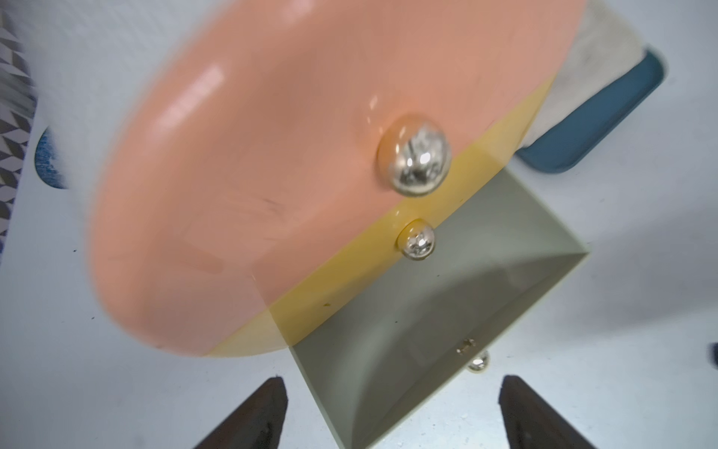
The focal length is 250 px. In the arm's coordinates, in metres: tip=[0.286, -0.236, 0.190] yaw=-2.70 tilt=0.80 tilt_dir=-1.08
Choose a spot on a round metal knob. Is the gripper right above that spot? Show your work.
Round metal knob: pixel (415, 150)
Spot straight below the gripper: (389, 350)
Offset right in the picture ≈ 0.012 m
Offset up in the picture ≈ 0.058 m
Picture right, in the arm's axes = (cos(yaw), sin(yaw)) = (cos(-2.70), sin(-2.70)) = (-0.904, -0.427)
Picture up, in the arm's axes = (-sin(yaw), cos(yaw)) = (0.427, -0.904)
Move = offset right × picture right + offset up × picture up = 0.012 × (-0.904, -0.427) + 0.058 × (0.427, -0.904) = (0.014, -0.058) m
Goal = tip + move = (0.286, -0.236) + (0.014, -0.058) = (0.300, -0.294) m
Length of the move = √(0.014² + (-0.058)²) = 0.060 m
Lined up (within 0.02 m)? 0.060 ≥ 0.02, so no
